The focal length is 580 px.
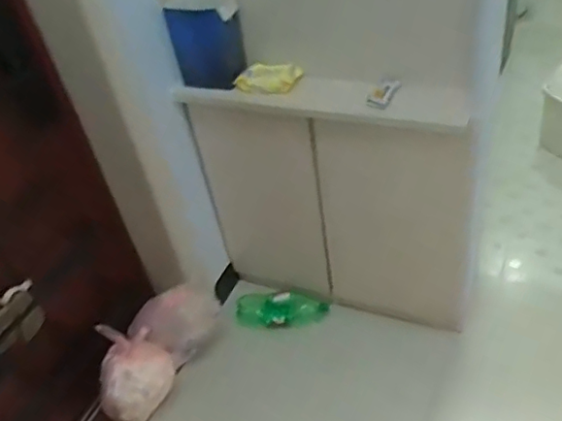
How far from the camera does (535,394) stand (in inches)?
97.30

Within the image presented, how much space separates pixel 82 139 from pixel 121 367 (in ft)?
2.10

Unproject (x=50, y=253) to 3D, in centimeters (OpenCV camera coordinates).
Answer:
(-65.8, 12.4, 167.9)

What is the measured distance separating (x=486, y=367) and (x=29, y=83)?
2188 millimetres

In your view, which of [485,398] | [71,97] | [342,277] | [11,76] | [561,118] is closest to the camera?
[11,76]

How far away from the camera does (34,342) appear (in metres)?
1.71

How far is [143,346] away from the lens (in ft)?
5.31

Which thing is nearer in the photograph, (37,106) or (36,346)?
(37,106)

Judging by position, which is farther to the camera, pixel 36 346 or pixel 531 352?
pixel 531 352

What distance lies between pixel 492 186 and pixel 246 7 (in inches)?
63.08

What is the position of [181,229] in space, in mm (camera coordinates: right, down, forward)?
(-306, 59, 1800)

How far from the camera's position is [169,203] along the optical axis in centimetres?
175.1

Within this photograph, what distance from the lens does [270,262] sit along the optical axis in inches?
77.96

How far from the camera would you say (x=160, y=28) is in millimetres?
1498

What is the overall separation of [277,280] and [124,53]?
906mm

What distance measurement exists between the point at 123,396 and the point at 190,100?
0.85m

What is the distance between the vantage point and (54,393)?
5.754 feet

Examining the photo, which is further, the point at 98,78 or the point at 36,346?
the point at 36,346

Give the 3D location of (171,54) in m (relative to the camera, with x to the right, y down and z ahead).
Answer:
(-0.292, -0.416, 1.552)

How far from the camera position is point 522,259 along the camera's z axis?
223.3 cm

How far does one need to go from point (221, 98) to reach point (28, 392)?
3.353ft

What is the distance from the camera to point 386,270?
1.83m

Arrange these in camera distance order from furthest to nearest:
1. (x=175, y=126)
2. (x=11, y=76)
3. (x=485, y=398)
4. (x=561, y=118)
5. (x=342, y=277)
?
(x=485, y=398) → (x=561, y=118) → (x=342, y=277) → (x=175, y=126) → (x=11, y=76)
